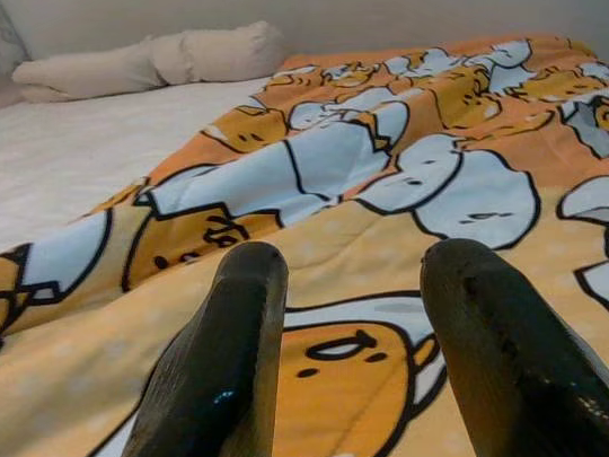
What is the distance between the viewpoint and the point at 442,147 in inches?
21.26

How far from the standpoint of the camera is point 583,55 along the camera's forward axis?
873mm

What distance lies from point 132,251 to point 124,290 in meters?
0.034

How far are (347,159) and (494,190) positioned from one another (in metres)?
0.168

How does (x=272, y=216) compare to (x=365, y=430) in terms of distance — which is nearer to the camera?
(x=365, y=430)

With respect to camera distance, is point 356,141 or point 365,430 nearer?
point 365,430

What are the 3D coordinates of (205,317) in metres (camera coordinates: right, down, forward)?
(-0.016, 0.014, 0.071)

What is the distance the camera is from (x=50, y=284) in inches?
13.61

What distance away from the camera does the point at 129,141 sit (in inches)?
33.35

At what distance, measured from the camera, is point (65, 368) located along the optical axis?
275 mm

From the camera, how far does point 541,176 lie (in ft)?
1.359

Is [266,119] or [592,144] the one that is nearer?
[592,144]

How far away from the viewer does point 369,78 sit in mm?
986

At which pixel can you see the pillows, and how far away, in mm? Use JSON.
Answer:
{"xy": [151, 60], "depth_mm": 1319}

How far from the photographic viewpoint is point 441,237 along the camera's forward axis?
349 mm

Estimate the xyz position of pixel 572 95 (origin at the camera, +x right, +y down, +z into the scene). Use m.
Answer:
(0.396, -0.197, 0.664)

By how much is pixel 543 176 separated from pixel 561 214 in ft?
0.241

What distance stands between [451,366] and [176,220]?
0.342 meters
